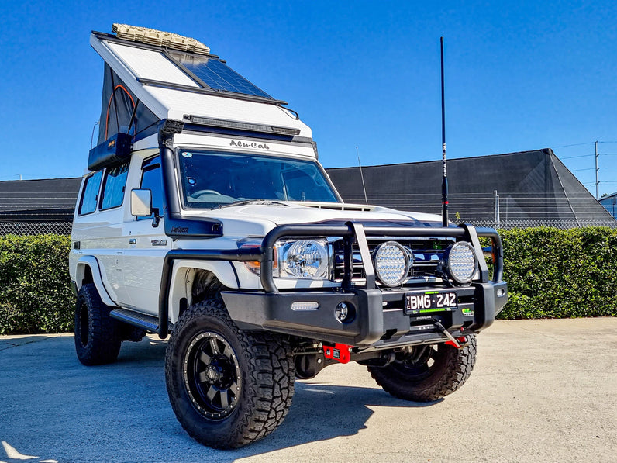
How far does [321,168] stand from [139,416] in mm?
2754

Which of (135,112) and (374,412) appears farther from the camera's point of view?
(135,112)

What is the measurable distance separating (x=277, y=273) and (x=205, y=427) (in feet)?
3.74

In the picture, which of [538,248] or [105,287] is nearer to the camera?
[105,287]

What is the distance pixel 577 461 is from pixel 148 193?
3.45 m

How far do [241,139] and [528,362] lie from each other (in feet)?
13.1

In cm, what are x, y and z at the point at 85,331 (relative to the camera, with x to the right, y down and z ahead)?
(-254, 114, 682)

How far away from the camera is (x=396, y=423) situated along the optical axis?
4483 mm

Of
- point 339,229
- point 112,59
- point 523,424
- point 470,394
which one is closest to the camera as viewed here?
point 339,229

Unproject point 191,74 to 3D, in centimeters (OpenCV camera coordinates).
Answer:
(-124, -166, 635)

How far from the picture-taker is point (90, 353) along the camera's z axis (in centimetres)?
646

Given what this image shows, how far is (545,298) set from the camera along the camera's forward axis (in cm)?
1023

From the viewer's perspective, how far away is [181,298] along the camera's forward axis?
4.48m

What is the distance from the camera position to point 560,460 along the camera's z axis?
369 cm

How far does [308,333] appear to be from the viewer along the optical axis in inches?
138

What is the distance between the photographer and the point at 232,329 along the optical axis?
374cm

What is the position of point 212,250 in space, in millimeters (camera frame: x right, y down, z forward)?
(-632, 122, 3974)

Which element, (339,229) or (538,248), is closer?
(339,229)

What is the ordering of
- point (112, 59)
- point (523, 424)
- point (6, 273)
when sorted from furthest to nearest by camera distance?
1. point (6, 273)
2. point (112, 59)
3. point (523, 424)

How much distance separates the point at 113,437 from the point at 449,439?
7.44 feet

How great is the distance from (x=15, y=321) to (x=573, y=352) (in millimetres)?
7786

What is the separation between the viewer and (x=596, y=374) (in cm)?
608

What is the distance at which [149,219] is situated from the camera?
5027 millimetres
